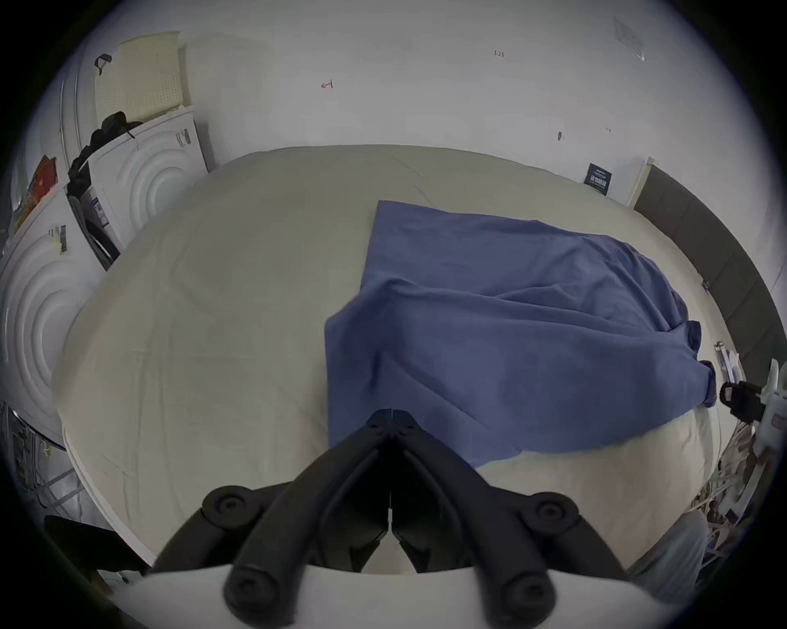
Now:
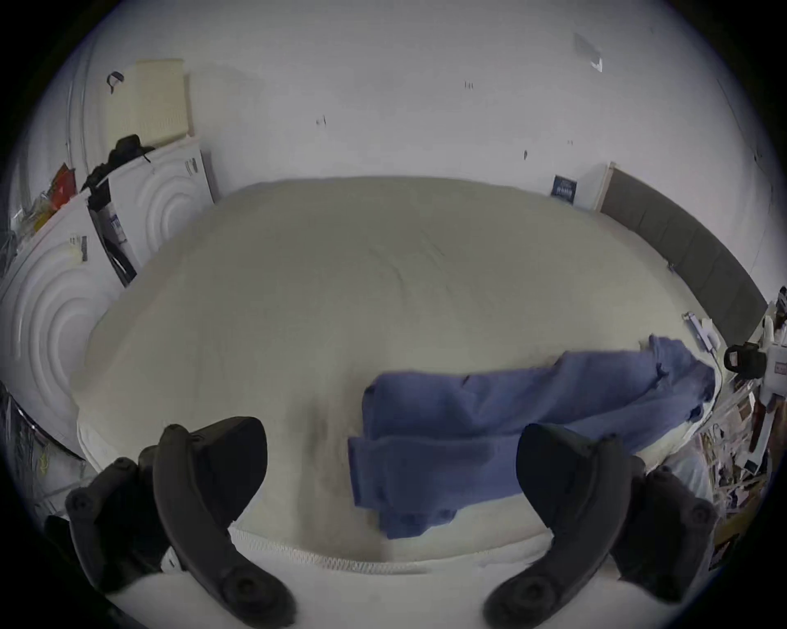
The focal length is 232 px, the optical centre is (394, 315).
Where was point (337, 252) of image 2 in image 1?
[319, 238]
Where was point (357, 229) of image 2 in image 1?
[352, 206]
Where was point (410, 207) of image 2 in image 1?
[425, 181]
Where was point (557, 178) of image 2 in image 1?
[592, 166]
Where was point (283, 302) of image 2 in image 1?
[235, 314]
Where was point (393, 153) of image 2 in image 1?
[409, 121]
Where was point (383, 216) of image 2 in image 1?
[388, 190]
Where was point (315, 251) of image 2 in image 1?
[291, 236]
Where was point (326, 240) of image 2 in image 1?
[309, 221]
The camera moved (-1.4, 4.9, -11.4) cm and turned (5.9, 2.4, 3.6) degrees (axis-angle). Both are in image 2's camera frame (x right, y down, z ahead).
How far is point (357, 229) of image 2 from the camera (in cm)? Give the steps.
Same point in image 1: (352, 206)
Lens distortion: too large to triangulate
Estimated depth ~ 47.6 cm
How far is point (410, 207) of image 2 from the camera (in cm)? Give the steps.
Same point in image 1: (425, 181)
Lens distortion: too large to triangulate
Estimated depth ~ 58.9 cm
